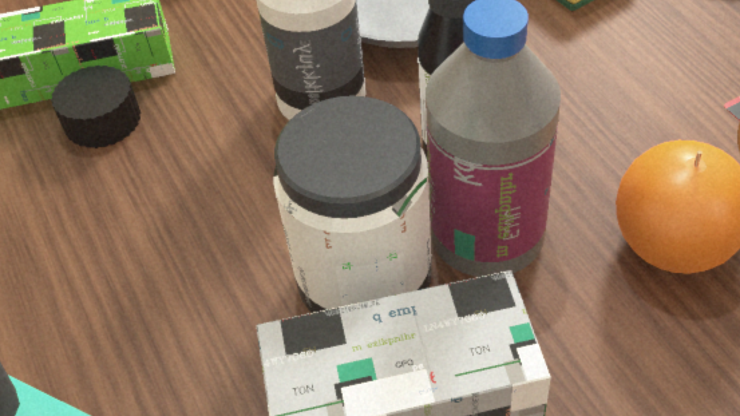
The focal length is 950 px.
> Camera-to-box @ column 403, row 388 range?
41.8 cm
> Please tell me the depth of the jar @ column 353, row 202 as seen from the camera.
44.1 cm
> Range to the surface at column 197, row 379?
51.7 cm
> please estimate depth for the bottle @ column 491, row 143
45.7 cm
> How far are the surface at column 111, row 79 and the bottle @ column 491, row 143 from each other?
29.2 cm
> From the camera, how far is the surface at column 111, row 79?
63.3 cm
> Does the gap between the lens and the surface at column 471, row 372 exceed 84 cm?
No
